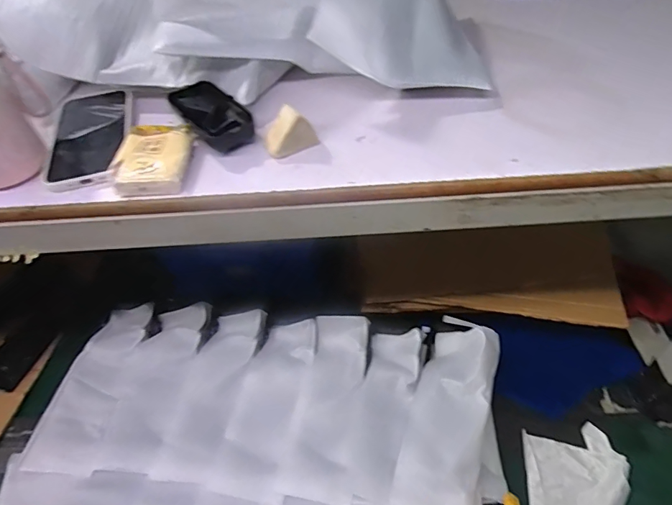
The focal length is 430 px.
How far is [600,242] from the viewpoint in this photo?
63.4 centimetres

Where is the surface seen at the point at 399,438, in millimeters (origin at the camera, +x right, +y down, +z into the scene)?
(81, 235, 546)

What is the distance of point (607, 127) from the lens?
433mm

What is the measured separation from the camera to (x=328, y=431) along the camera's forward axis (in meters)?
0.581

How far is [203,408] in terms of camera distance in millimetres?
606

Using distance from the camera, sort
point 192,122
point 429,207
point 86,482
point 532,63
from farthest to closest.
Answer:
point 86,482, point 532,63, point 192,122, point 429,207

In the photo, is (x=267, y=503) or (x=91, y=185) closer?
(x=91, y=185)

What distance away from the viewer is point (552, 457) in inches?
25.02

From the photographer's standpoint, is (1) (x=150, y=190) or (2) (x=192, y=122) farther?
(2) (x=192, y=122)

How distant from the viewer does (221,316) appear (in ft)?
2.284

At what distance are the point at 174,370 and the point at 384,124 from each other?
46.6 cm

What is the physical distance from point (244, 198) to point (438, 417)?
37.7 centimetres

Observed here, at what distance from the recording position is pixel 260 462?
0.564 metres

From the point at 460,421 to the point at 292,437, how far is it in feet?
0.725

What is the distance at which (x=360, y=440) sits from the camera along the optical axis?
22.44 inches

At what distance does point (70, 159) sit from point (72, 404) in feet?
1.211

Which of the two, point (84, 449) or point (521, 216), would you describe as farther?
point (84, 449)

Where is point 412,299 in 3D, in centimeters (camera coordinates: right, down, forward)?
(12.2, 7.5, 67.9)

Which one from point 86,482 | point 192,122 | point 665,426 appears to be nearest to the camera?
point 192,122

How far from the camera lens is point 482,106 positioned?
43.8 centimetres

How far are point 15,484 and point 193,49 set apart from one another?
0.560m

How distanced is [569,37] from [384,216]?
385 millimetres

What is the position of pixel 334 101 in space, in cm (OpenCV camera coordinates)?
(-0.1, -15.7, 45.0)
